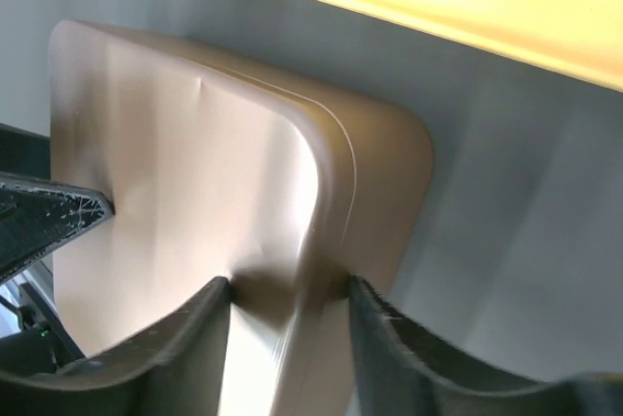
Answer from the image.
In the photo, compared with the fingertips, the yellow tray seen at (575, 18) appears higher.
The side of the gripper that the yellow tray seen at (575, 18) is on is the right.
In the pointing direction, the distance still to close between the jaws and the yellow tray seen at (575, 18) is 43 mm.
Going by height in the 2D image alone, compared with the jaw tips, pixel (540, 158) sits higher.
